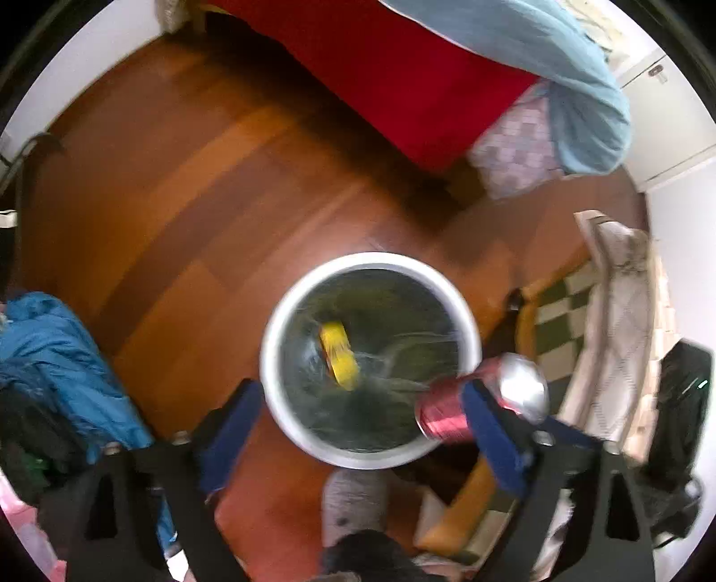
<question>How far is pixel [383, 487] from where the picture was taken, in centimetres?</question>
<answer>50.6 cm</answer>
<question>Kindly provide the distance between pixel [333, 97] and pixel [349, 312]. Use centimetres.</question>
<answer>69.6 cm</answer>
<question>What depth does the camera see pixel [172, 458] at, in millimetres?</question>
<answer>64 mm</answer>
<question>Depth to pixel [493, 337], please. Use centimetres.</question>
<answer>67.3 cm</answer>
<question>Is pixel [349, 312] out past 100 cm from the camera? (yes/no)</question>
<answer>No</answer>
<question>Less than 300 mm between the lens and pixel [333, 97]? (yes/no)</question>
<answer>No</answer>
